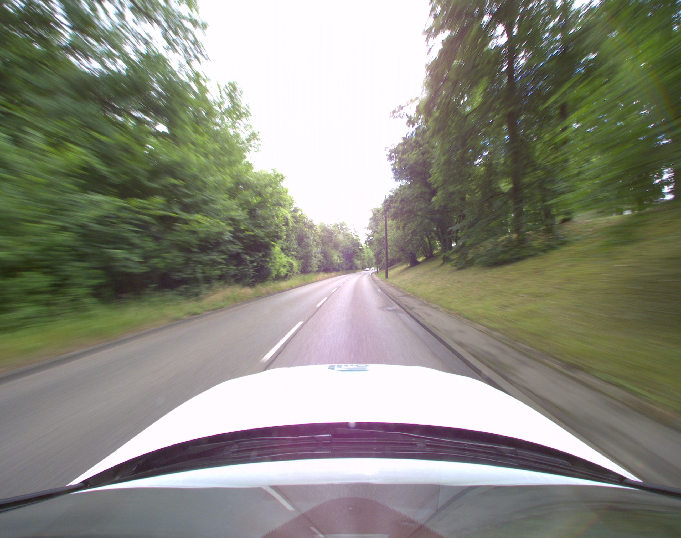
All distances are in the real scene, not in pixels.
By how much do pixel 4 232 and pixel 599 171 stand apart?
32.2ft

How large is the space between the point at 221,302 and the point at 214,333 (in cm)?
403

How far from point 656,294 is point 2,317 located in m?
11.6

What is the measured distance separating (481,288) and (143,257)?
1140cm

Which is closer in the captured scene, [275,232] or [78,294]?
[78,294]

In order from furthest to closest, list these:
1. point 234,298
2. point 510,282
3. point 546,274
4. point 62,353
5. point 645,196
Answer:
point 234,298 > point 510,282 > point 546,274 > point 62,353 > point 645,196

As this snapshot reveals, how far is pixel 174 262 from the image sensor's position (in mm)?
8780

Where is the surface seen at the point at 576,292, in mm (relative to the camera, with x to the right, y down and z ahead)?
(5341, 562, 5893)

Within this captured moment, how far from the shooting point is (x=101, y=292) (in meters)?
6.58

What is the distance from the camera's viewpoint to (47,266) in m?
5.35

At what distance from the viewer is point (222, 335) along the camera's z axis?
594cm

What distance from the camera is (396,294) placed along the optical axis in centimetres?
1348

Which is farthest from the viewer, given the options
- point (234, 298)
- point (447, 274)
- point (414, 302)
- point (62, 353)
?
point (447, 274)

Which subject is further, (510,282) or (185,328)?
(510,282)

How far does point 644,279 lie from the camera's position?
16.8 feet

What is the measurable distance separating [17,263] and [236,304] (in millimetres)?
6194

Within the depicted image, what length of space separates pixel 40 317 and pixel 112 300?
216 centimetres

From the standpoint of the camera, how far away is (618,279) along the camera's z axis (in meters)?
5.56

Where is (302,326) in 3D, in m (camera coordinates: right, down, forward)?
(-1.11, 1.53, 6.64)

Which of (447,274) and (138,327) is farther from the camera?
(447,274)

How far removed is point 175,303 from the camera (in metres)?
9.03

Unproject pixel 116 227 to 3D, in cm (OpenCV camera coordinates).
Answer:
(-596, -103, 665)

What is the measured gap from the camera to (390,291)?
15.0 m
